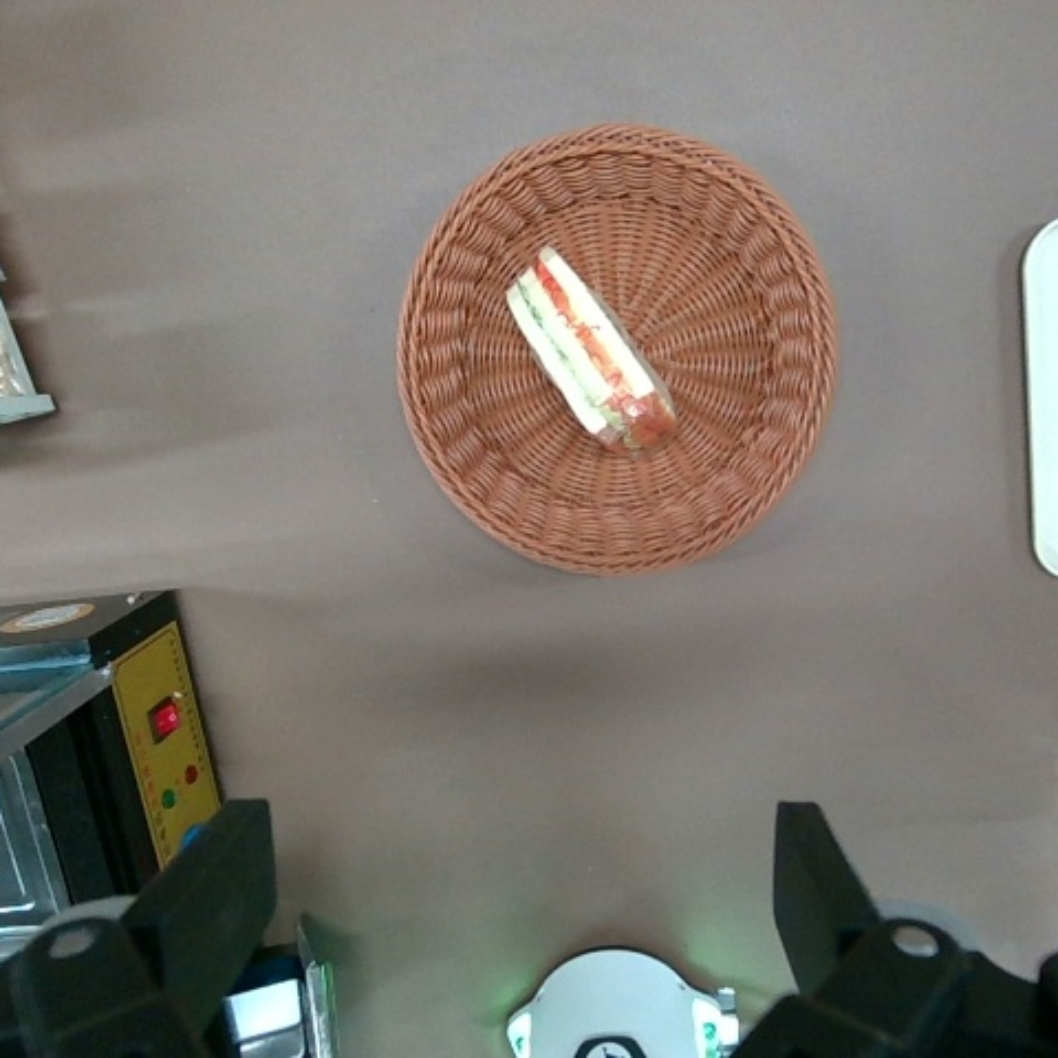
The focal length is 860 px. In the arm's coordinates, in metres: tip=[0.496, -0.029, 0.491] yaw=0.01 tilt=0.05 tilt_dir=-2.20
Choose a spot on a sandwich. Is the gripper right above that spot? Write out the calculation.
Sandwich: at (589, 351)
Where the gripper would land: (592, 478)
Error right in the picture ≈ 0.002 m
Error up in the picture ≈ 0.091 m
Picture right, in the arm's axes = (cos(yaw), sin(yaw)) = (cos(0.01), sin(0.01)) = (1.000, 0.010)
Picture up, in the arm's axes = (-sin(yaw), cos(yaw)) = (-0.010, 1.000)
Move = error right × picture right + error up × picture up = 0.002 × (1.000, 0.010) + 0.091 × (-0.010, 1.000) = (0.001, 0.091) m
Goal = tip + move = (0.496, -0.029) + (0.001, 0.091) = (0.497, 0.062) m
Length of the move = √(0.001² + 0.091²) = 0.091 m
Lined up (within 0.02 m)? 0.091 ≥ 0.02, so no
